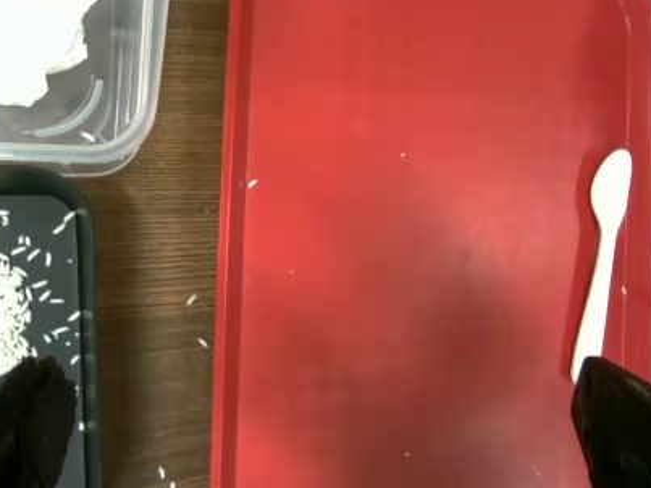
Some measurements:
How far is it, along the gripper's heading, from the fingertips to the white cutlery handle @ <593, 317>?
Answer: Roughly 20.2 centimeters.
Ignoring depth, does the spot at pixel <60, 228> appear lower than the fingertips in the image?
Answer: No.
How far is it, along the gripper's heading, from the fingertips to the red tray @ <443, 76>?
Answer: Roughly 24.5 centimeters.
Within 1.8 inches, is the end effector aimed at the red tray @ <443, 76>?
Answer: No
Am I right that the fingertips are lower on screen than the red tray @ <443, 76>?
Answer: Yes.
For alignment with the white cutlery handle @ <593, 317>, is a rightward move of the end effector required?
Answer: Yes
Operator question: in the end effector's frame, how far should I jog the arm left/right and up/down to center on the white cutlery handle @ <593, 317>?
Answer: Right by 17.7 centimeters / down by 14.7 centimeters.
